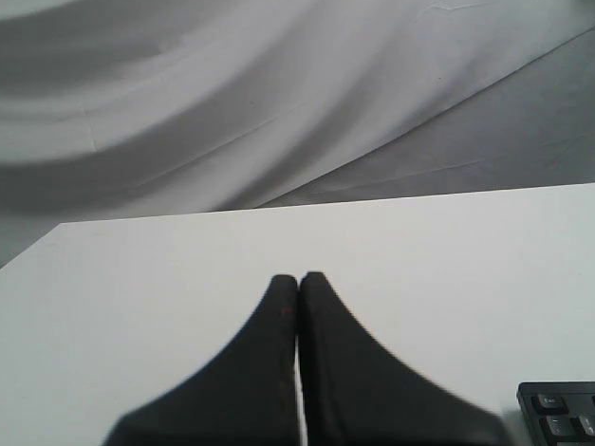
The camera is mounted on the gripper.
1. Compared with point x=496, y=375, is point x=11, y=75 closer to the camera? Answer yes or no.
No.
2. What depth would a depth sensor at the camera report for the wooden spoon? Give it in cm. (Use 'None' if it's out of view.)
None
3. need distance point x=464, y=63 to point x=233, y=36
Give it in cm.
Roughly 51.6 centimetres.
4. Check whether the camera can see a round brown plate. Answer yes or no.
No.
